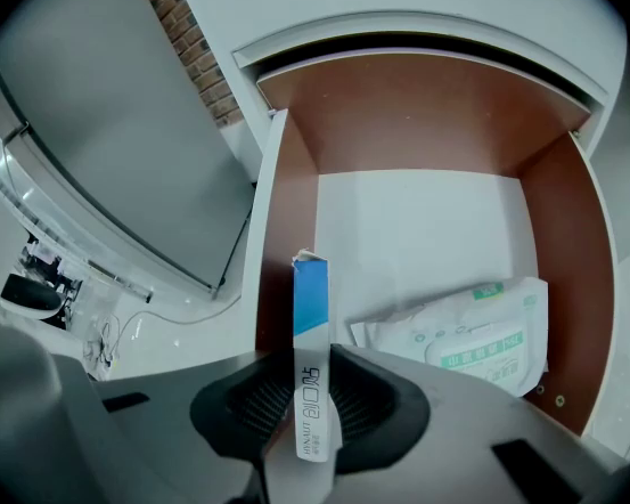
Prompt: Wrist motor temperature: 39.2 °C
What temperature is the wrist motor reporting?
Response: The wrist motor is reporting 39.2 °C.

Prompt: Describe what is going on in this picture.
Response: A gripper with black ribbed fingers is holding a slim box with Chinese lettering over an open drawer. The drawer has brown sides and a pale bottom, and a soft white and green packet lies inside it. To the left there is a grey panel, some brickwork and a cluttered bright floor area with a cable.

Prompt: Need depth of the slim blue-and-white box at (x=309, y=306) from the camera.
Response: around 3.8 in

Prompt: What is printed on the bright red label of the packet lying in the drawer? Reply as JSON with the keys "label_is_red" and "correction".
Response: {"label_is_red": false, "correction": "The packet's label is green, not red, and has pale lettering on it."}

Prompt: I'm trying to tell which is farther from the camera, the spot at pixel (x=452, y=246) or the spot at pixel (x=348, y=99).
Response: the spot at pixel (x=452, y=246)

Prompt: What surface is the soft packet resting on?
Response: It is resting on the pale, flat bottom of an open drawer.

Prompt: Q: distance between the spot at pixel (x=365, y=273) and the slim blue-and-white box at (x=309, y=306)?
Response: around 3.1 in

